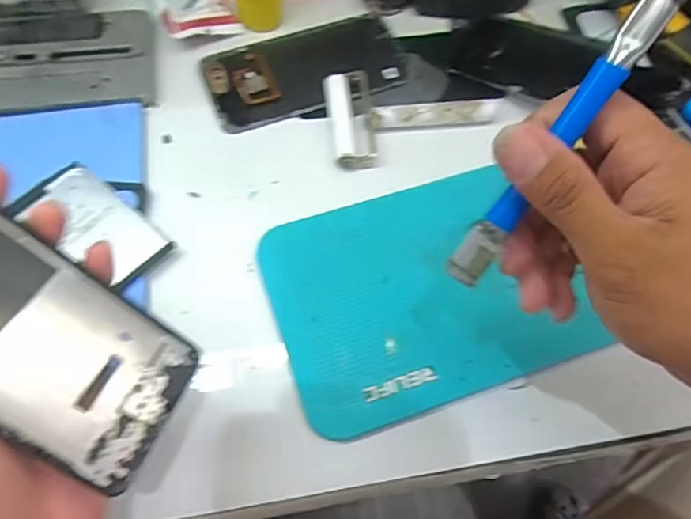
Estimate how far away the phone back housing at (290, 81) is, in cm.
42.6
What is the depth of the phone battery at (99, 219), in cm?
35.0
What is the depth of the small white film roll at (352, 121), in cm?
40.3
